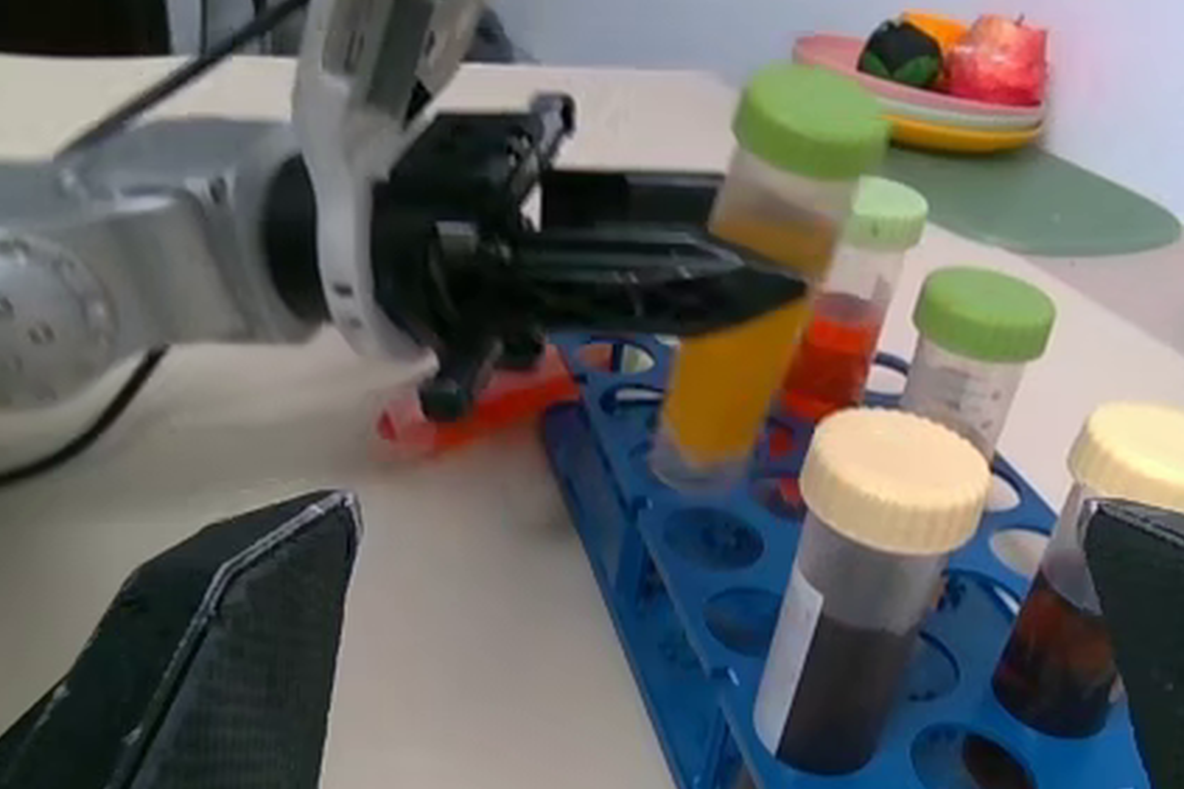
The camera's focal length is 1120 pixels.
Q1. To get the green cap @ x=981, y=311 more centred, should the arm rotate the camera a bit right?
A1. yes

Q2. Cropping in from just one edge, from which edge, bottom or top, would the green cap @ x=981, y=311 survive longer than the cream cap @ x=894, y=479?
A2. bottom

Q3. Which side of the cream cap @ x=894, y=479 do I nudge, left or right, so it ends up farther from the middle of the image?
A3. left

